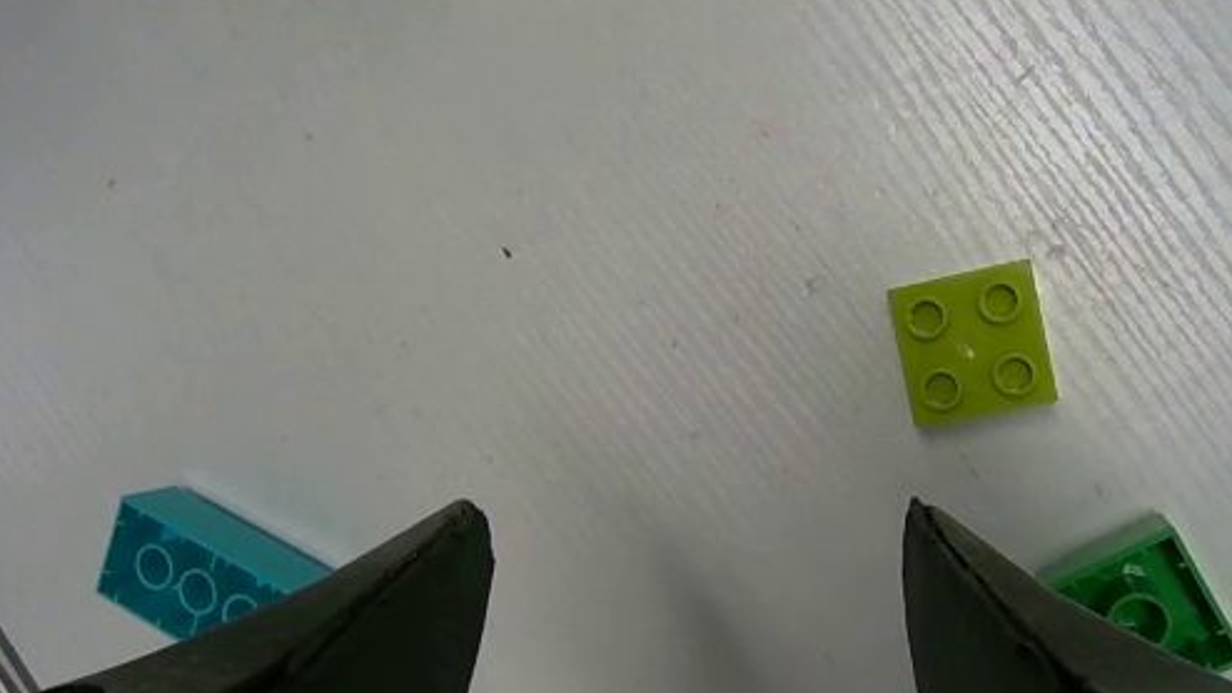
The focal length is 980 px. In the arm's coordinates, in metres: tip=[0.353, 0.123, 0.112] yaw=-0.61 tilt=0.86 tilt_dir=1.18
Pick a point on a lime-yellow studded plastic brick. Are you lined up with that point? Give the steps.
Lime-yellow studded plastic brick: at (971, 330)
Spot straight below the gripper: (810, 463)
Gap right in the image ≈ 0.039 m
Gap up in the image ≈ 0.033 m
Image right, in the arm's axes = (cos(yaw), sin(yaw)) = (cos(-0.61), sin(-0.61)) = (0.820, -0.573)
Image up, in the arm's axes = (-sin(yaw), cos(yaw)) = (0.573, 0.820)
Move = gap right · image right + gap up · image up = 0.039 · (0.820, -0.573) + 0.033 · (0.573, 0.820) = (0.051, 0.005) m
Target = tip + move = (0.353, 0.123) + (0.051, 0.005) = (0.404, 0.128) m
Distance to move = √(0.051² + 0.005²) = 0.051 m
Lined up (within 0.02 m)? 0.051 ≥ 0.02, so no
